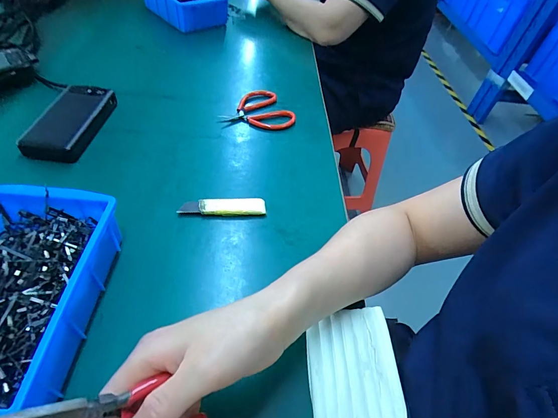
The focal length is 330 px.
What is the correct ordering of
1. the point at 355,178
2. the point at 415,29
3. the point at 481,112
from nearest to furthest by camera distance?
the point at 415,29 < the point at 355,178 < the point at 481,112

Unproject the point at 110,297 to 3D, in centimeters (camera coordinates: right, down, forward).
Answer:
(-16.9, 8.9, 33.0)

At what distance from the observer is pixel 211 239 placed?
0.390 metres

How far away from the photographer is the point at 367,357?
1.004 ft

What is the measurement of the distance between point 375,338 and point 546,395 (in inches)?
5.97

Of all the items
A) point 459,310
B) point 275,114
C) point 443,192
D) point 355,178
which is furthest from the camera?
point 355,178

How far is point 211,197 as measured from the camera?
42.5 centimetres

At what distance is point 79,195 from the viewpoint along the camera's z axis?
332 millimetres

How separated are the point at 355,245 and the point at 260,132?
298mm

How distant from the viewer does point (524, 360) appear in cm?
19.3

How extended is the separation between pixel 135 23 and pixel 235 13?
279 mm

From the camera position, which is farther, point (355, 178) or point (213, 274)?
point (355, 178)

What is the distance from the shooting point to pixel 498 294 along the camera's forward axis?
232 mm

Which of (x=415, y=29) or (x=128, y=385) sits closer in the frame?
(x=128, y=385)

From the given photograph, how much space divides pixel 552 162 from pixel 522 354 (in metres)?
0.133

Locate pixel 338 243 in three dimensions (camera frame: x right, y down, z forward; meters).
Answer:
(0.058, 0.033, 0.318)

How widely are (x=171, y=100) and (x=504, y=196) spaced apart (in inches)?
20.63

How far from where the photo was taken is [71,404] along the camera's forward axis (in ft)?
0.567

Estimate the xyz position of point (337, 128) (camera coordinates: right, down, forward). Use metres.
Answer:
(0.197, -0.272, 1.112)

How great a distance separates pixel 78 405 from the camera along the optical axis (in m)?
0.174

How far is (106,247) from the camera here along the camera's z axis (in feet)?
1.097

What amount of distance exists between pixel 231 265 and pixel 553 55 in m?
1.955

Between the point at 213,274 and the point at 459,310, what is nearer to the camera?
the point at 459,310
